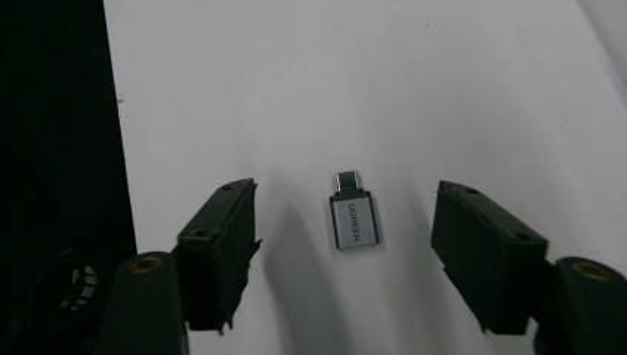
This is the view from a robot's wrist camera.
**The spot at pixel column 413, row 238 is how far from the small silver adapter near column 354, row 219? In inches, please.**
0.9 inches

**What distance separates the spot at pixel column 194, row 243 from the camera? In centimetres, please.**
6.5 centimetres

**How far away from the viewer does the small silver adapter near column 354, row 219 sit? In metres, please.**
0.111 metres

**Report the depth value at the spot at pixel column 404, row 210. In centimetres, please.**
11.5 centimetres

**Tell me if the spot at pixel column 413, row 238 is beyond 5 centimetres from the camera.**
yes

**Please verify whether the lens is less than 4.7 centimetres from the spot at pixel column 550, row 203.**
no

